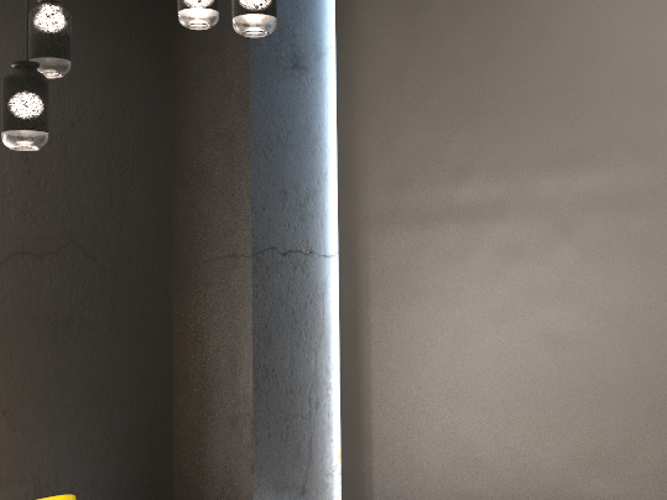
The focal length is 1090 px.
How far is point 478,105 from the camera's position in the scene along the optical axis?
4.11m

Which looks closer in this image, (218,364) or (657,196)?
(657,196)

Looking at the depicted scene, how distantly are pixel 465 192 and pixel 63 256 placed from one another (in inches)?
71.3

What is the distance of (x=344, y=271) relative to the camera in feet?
15.6

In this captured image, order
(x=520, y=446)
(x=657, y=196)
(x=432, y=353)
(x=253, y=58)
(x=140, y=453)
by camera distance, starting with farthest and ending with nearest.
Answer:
1. (x=140, y=453)
2. (x=253, y=58)
3. (x=432, y=353)
4. (x=520, y=446)
5. (x=657, y=196)

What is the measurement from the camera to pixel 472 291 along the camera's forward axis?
413 cm

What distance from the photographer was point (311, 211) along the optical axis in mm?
4746

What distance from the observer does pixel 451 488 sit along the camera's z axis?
421cm

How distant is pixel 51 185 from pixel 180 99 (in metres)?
0.74

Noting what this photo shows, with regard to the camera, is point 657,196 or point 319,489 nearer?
point 657,196

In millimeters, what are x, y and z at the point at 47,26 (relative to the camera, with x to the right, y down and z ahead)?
(-827, -646, 3115)

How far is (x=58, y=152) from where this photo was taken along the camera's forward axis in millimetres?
4767

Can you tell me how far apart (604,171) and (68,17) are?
1.78 meters

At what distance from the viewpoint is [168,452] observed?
199 inches

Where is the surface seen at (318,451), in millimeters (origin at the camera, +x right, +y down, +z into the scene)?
(-66, 864, 4730)

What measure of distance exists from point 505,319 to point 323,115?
1.34 m

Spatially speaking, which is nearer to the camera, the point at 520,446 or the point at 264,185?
the point at 520,446

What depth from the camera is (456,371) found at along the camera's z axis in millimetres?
4195

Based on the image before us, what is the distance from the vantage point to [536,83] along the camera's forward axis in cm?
388

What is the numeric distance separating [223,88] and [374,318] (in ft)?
3.92

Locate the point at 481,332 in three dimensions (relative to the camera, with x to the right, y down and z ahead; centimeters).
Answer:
(55, 30, 409)

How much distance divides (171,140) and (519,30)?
186cm

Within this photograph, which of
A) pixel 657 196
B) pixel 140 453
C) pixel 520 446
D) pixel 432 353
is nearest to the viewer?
pixel 657 196
